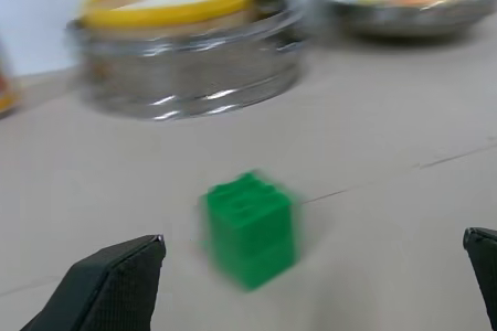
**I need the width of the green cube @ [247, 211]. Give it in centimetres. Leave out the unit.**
4.0

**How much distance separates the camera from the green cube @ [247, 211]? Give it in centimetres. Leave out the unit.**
18.6

